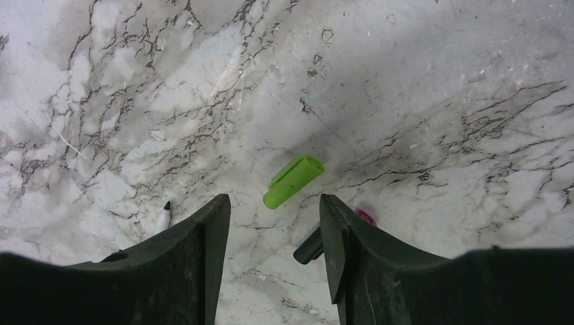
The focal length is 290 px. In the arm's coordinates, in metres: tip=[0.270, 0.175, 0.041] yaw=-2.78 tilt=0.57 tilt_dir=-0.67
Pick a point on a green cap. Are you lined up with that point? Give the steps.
Green cap: at (304, 168)
Going straight down, the gripper lands at: (286, 185)
Error right in the picture ≈ 0.010 m
Error up in the picture ≈ 0.011 m
Picture right, in the arm's axes = (cos(yaw), sin(yaw)) = (cos(-2.78), sin(-2.78)) = (-0.935, -0.354)
Picture up, in the arm's axes = (-sin(yaw), cos(yaw)) = (0.354, -0.935)
Move = error right × picture right + error up × picture up = 0.010 × (-0.935, -0.354) + 0.011 × (0.354, -0.935) = (-0.005, -0.014) m
Goal = tip + move = (0.270, 0.175) + (-0.005, -0.014) = (0.265, 0.161) m
Length of the move = √((-0.005)² + (-0.014)²) = 0.015 m
Lined up (within 0.02 m)? 0.015 < 0.02, so yes
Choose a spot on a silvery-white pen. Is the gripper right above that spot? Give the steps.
Silvery-white pen: at (164, 218)
Going straight down, the gripper lands at: (286, 185)
Error right in the picture ≈ -0.091 m
Error up in the picture ≈ -0.040 m
Picture right, in the arm's axes = (cos(yaw), sin(yaw)) = (cos(-2.78), sin(-2.78)) = (-0.935, -0.354)
Picture up, in the arm's axes = (-sin(yaw), cos(yaw)) = (0.354, -0.935)
Move = error right × picture right + error up × picture up = -0.091 × (-0.935, -0.354) + (-0.040) × (0.354, -0.935) = (0.071, 0.070) m
Goal = tip + move = (0.270, 0.175) + (0.071, 0.070) = (0.341, 0.245) m
Length of the move = √(0.071² + 0.070²) = 0.100 m
Lined up (within 0.02 m)? 0.100 ≥ 0.02, so no
